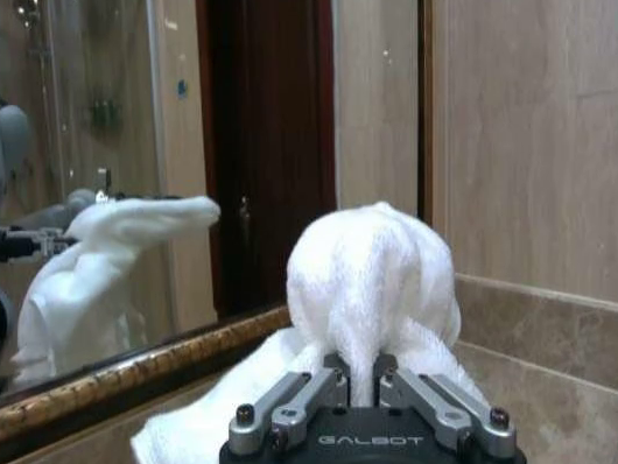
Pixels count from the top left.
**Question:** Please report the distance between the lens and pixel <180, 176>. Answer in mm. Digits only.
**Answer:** 1812

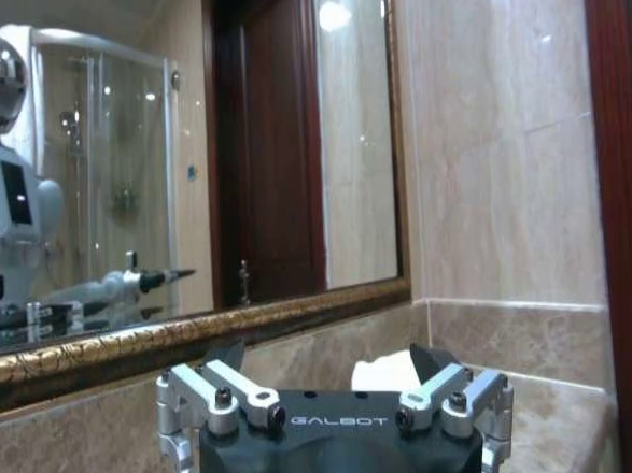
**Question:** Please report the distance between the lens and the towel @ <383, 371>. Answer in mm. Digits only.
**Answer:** 547

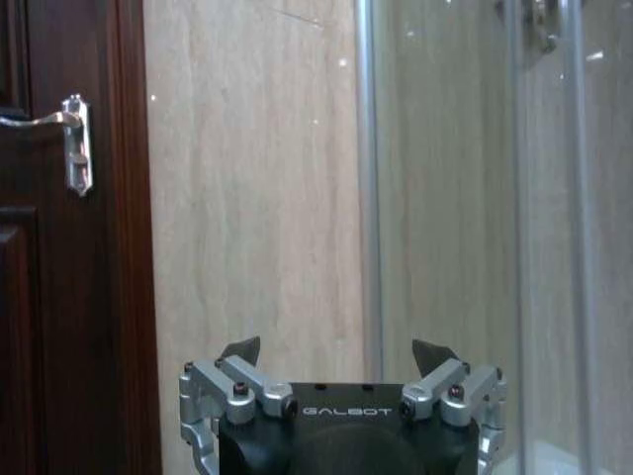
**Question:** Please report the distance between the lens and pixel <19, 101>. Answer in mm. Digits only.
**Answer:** 609

